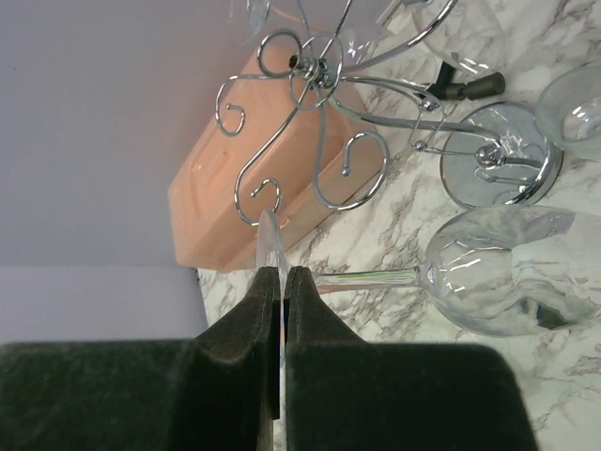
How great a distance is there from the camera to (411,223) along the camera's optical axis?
0.569 m

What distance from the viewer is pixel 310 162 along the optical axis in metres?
0.538

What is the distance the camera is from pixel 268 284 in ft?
0.396

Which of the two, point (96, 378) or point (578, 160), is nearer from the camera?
point (96, 378)

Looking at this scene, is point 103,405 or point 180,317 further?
point 180,317

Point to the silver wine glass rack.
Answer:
(319, 70)

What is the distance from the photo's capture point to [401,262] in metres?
0.578

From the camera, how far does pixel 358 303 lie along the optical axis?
636mm

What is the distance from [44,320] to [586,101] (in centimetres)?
110.4

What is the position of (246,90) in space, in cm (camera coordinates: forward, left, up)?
(56.7, 8.7, 21.1)

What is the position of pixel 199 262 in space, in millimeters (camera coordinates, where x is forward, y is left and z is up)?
(731, 205, -70)

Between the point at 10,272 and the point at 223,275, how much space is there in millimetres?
512

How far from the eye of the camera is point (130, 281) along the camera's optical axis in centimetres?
105.5

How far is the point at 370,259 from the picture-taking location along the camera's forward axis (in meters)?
0.625

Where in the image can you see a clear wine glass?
(506, 282)

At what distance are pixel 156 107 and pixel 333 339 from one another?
69.6cm

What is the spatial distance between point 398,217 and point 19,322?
34.49 inches

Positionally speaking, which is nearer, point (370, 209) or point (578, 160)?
point (578, 160)

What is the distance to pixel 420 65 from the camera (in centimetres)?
58.6
